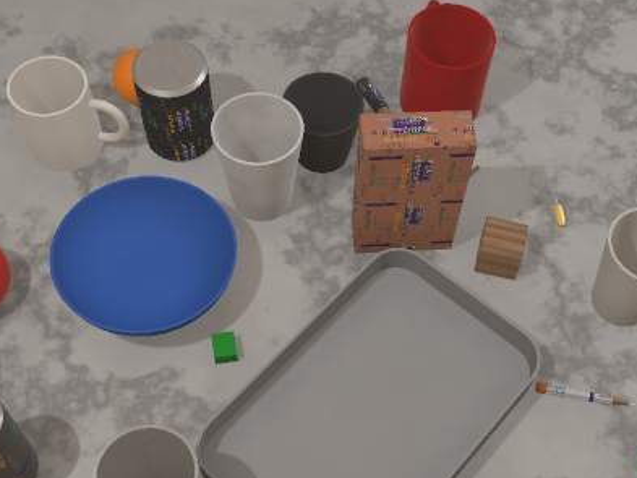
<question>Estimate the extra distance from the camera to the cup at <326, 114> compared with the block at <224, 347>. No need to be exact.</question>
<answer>14 cm</answer>
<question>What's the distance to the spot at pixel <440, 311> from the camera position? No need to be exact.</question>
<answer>93 cm</answer>
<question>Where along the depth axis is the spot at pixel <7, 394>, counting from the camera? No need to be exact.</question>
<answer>88 cm</answer>
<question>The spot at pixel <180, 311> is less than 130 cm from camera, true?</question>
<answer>Yes</answer>
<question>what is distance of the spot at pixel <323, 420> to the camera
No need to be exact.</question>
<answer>87 cm</answer>
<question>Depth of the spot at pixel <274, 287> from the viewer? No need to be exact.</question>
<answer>95 cm</answer>
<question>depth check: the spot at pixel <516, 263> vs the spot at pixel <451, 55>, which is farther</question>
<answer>The spot at pixel <451, 55></answer>
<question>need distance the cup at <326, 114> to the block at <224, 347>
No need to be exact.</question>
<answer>29 cm</answer>
